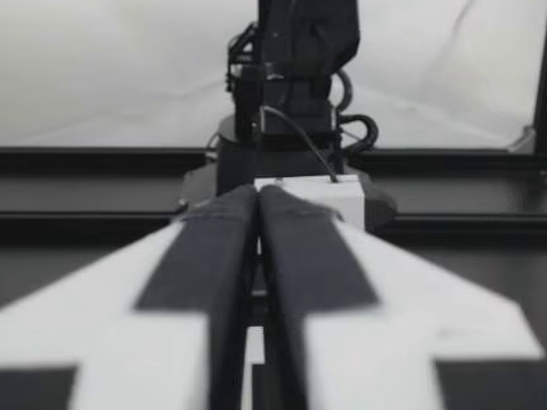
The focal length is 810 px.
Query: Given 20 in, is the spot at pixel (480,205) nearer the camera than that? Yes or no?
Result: No
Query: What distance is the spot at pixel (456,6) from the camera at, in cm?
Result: 88.9 cm
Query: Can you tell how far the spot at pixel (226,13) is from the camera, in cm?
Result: 87.8 cm
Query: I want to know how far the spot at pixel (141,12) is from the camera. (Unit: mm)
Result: 864 mm
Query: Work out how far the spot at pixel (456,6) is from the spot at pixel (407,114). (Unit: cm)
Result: 13.4 cm
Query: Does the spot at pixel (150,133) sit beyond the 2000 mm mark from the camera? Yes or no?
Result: No
